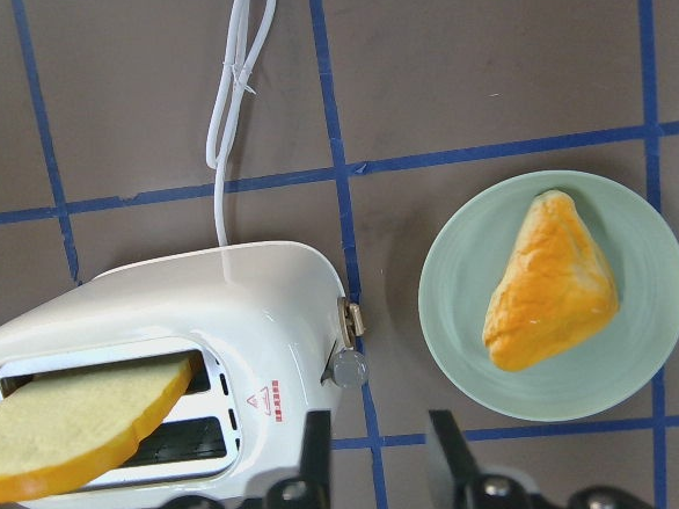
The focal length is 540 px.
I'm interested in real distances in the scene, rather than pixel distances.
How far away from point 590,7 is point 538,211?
0.153 m

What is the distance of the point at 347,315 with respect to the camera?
406 mm

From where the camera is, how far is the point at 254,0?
40.8 cm

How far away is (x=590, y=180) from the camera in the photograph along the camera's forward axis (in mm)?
393

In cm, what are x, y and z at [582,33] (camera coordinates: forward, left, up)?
(39.0, -17.9, 16.3)

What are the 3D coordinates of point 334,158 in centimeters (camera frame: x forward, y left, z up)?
(43.0, 0.4, 7.7)

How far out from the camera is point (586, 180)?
1.290 feet

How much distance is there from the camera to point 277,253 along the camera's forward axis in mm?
404

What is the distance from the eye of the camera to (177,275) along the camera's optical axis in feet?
1.236

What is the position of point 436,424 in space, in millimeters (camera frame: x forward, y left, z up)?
(147, -26, -47)

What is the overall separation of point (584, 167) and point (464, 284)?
12.9 centimetres

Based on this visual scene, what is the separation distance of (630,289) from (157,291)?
35.4 cm

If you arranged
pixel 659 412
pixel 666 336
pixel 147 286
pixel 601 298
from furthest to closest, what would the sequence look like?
pixel 659 412, pixel 666 336, pixel 601 298, pixel 147 286

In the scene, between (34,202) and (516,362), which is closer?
(516,362)

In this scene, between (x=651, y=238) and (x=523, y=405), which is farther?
(x=523, y=405)

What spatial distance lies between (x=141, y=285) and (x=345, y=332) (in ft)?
0.480

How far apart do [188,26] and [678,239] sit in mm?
418

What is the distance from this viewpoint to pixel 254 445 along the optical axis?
1.011 feet

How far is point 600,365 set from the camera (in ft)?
1.411

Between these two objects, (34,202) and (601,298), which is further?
(34,202)

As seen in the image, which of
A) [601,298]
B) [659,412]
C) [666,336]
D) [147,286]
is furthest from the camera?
[659,412]

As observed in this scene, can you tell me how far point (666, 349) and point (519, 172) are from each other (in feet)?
0.580

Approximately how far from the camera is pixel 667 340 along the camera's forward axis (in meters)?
0.410
